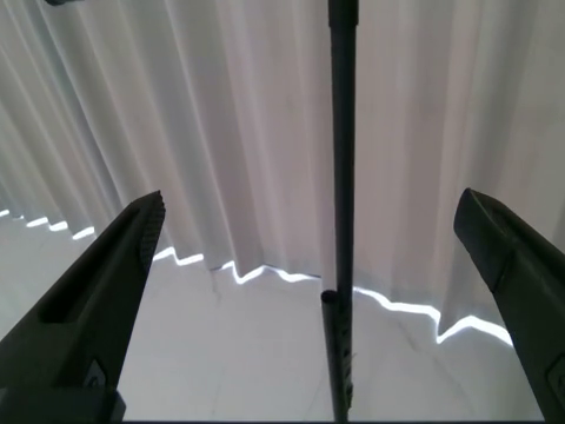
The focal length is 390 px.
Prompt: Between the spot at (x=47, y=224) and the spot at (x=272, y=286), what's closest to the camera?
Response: the spot at (x=272, y=286)

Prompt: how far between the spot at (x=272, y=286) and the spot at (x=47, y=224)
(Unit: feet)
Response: 4.5 ft

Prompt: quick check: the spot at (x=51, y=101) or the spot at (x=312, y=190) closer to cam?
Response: the spot at (x=312, y=190)

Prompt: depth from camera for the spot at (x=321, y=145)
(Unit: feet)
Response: 3.6 ft

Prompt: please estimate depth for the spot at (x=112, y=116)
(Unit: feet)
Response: 4.5 ft

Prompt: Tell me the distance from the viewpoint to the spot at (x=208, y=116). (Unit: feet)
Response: 3.9 ft

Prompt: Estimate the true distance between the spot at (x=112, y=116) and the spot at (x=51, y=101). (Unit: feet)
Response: 1.0 ft

